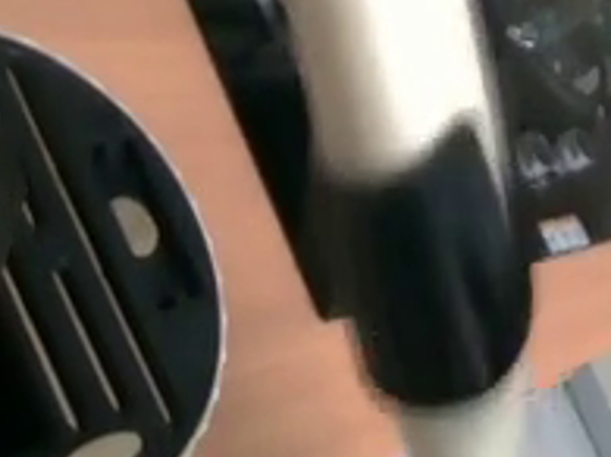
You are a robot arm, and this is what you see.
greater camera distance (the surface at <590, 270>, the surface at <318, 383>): The surface at <590, 270>
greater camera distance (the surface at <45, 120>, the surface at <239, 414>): The surface at <239, 414>
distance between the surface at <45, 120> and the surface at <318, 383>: 410 mm
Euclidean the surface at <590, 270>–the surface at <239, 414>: 445 mm
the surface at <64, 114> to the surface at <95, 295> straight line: 53 mm
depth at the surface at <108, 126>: 299 mm
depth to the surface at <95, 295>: 272 mm
